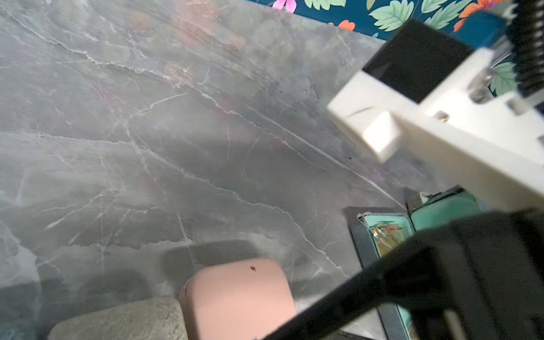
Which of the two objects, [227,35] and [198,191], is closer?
[198,191]

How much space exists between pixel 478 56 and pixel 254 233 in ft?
0.538

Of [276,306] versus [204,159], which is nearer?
[276,306]

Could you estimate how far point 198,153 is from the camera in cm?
23.7

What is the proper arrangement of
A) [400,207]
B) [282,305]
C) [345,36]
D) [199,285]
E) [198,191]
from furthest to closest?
[345,36] > [400,207] > [198,191] > [282,305] > [199,285]

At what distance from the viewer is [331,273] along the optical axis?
0.245m

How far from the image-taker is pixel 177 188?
21.0cm

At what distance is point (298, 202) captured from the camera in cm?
26.5

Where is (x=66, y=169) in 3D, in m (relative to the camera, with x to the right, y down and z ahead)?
(-0.145, -0.001, 0.173)

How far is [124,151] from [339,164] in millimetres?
219

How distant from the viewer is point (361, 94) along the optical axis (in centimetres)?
11.9

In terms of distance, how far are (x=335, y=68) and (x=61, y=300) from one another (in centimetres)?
39.9

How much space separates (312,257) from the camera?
0.796ft

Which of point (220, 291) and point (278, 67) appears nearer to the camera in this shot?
point (220, 291)

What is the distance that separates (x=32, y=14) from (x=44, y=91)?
0.275ft

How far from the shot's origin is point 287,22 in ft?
1.364

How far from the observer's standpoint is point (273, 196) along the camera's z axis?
0.254 m

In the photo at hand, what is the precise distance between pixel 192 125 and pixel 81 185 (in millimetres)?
107

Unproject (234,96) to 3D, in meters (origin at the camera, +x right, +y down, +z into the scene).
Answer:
(-0.041, -0.070, 0.294)

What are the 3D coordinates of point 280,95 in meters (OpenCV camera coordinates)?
(0.006, -0.078, 0.331)

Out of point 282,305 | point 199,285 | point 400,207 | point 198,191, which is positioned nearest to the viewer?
point 199,285

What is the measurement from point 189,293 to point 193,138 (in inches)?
5.25

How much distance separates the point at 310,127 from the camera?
328 millimetres
